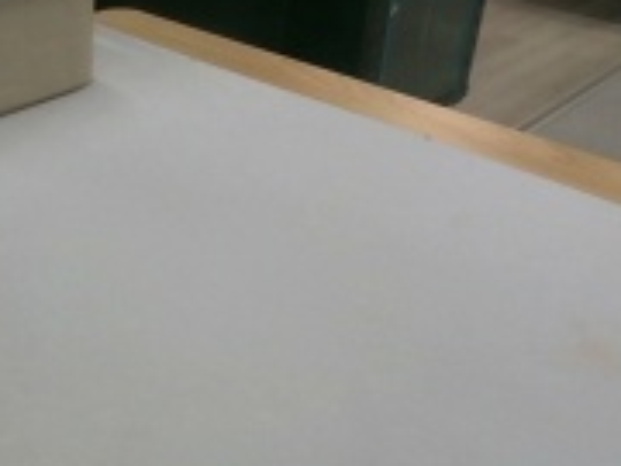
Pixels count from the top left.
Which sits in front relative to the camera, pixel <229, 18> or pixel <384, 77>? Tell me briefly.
Looks like pixel <229, 18>.

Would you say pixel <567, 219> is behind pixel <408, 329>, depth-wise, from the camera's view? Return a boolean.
true

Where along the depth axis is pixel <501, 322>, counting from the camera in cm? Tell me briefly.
The depth is 32.8 cm.

